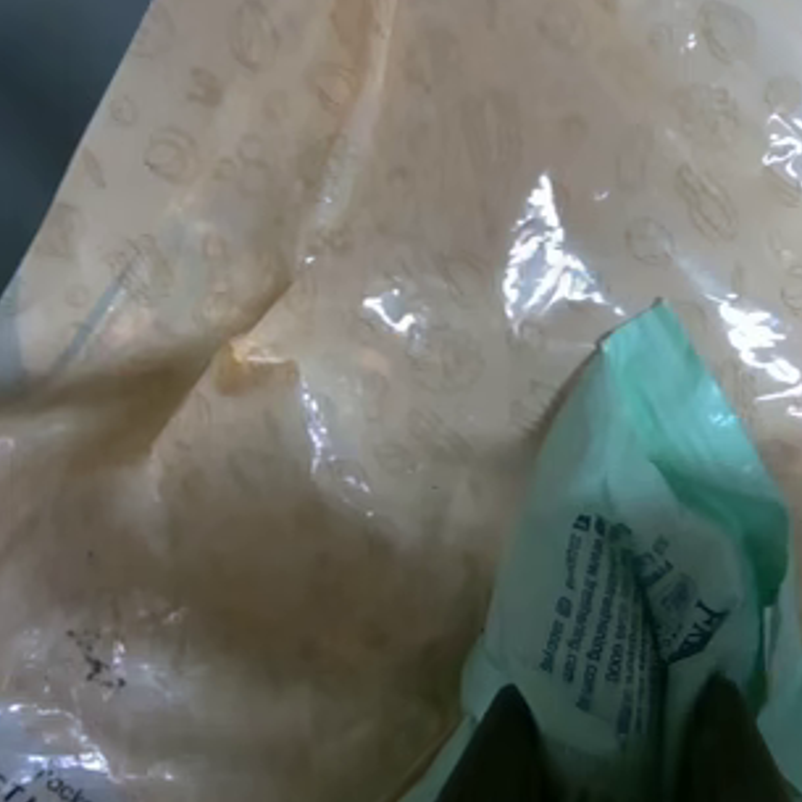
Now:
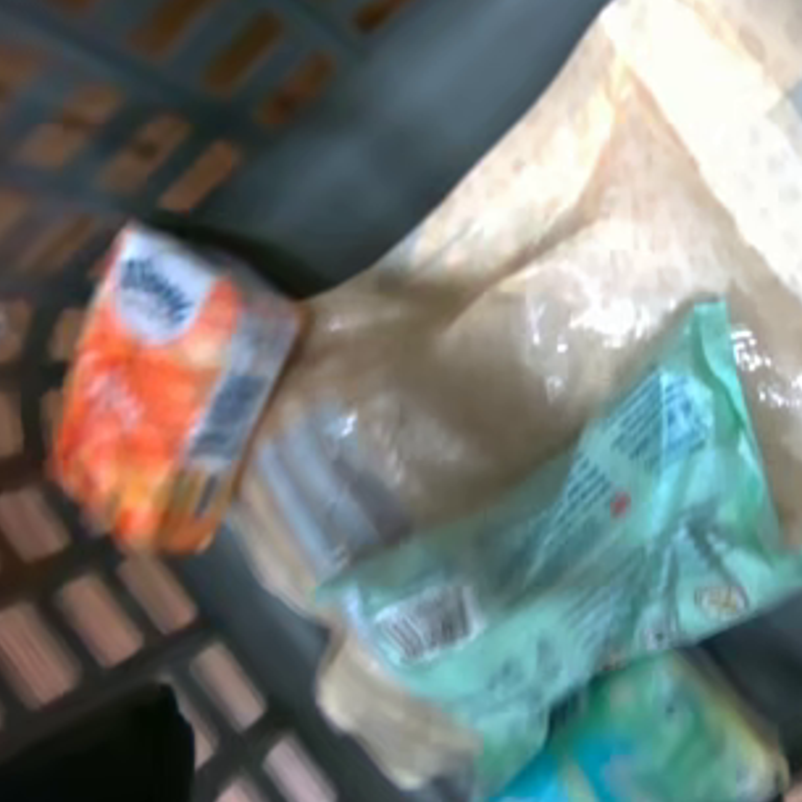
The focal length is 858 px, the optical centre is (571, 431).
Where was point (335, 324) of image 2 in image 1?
out of view
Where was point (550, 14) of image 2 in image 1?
out of view
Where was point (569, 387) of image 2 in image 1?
[421, 537]
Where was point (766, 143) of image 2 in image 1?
out of view
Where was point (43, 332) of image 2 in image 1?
out of view
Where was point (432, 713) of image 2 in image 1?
out of view
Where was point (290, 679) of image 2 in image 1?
out of view
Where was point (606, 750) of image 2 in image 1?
out of view
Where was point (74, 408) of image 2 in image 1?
out of view
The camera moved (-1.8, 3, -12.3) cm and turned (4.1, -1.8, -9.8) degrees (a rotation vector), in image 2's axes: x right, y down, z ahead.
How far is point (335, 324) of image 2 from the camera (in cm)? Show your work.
Match in image 1: out of view, so can't triangulate
Depth by eye ≈ 24.0 cm
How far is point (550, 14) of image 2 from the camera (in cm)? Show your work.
Match in image 1: out of view, so can't triangulate
Depth by eye ≈ 23.3 cm
